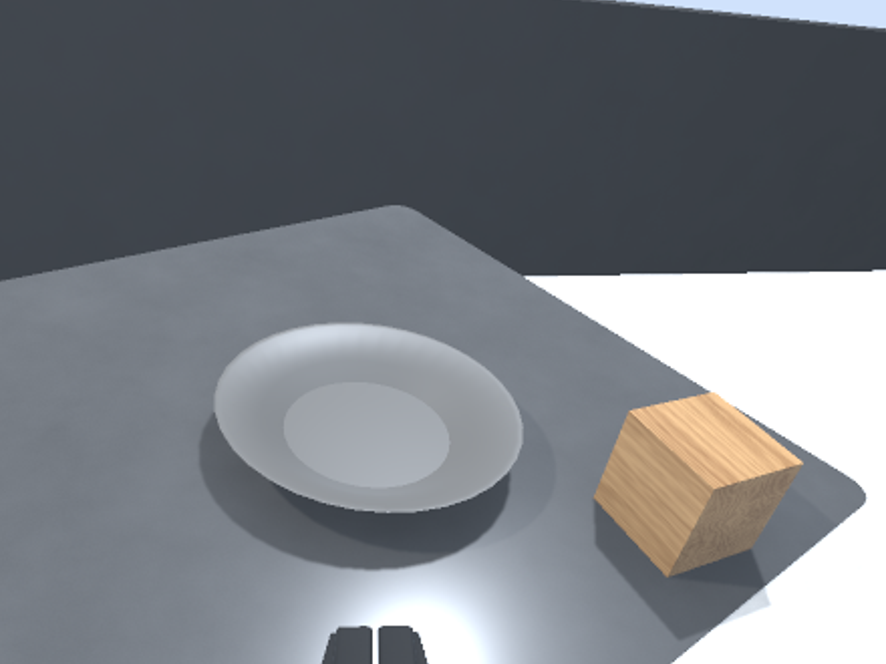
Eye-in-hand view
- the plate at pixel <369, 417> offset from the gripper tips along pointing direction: 0.235 meters.
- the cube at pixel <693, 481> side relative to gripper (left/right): Right.
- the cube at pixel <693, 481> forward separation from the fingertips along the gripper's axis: 0.156 meters.
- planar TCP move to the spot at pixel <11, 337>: Left: 0.182 meters, up: 0.035 meters.
